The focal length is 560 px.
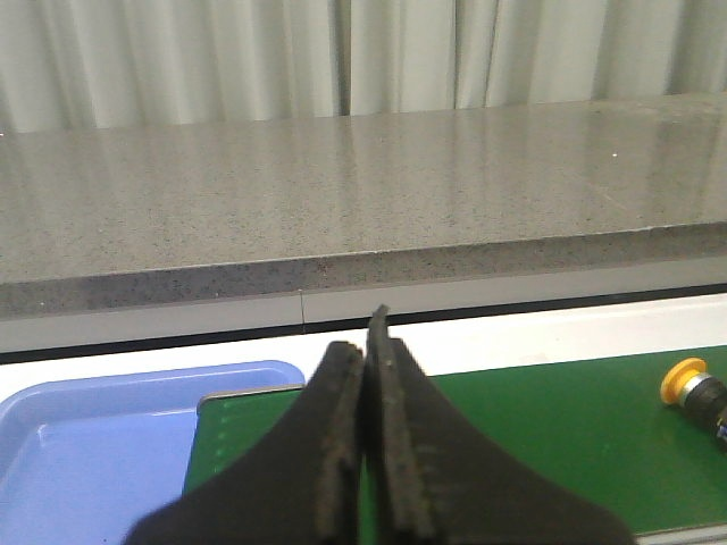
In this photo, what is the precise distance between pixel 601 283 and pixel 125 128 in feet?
3.004

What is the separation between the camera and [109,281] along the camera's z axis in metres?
0.554

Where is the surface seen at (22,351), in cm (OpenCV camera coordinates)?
(-35.5, 10.8, 58.3)

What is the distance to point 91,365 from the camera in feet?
1.893

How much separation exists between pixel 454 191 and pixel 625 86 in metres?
0.700

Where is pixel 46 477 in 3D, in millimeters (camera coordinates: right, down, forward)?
(-253, 183, 446)

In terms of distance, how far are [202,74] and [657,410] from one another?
0.974m

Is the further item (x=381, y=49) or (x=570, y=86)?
(x=570, y=86)

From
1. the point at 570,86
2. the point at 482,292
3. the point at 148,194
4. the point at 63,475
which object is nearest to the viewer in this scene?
the point at 63,475

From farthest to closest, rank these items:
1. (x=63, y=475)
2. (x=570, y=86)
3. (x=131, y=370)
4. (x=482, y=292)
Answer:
1. (x=570, y=86)
2. (x=482, y=292)
3. (x=131, y=370)
4. (x=63, y=475)

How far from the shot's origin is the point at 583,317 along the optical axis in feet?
2.011

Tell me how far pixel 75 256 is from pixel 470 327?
42.8 cm

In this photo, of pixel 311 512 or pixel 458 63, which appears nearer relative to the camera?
pixel 311 512

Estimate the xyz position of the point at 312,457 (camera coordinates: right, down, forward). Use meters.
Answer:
(-0.007, 0.027, 0.072)

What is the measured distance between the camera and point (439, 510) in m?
0.061

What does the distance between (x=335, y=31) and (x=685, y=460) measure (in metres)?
0.934

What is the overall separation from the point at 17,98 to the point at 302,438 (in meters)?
1.214

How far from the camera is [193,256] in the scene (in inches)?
22.86

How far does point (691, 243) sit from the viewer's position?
60.5 centimetres

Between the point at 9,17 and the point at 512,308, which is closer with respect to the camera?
the point at 512,308

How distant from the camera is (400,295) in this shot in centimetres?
60.2

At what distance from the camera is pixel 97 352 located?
59.5 centimetres

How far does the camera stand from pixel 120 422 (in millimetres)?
498
